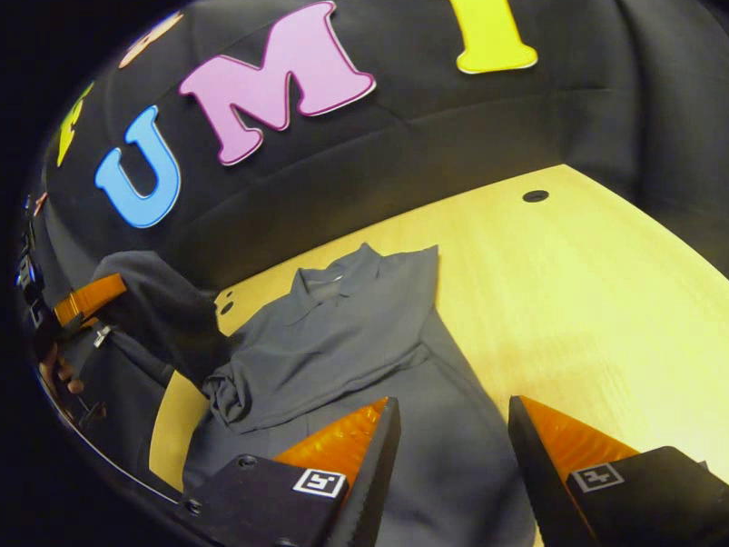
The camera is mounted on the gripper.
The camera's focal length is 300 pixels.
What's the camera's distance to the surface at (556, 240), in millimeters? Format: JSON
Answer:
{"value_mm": 341}
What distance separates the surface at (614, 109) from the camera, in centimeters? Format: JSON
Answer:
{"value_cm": 37.2}
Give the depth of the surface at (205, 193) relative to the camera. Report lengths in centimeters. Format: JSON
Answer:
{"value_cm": 60.0}
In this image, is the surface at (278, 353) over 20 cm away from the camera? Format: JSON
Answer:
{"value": true}
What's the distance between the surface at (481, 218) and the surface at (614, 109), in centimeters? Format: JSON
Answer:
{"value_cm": 46.9}
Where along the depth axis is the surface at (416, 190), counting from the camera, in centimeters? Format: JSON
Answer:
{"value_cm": 62.1}
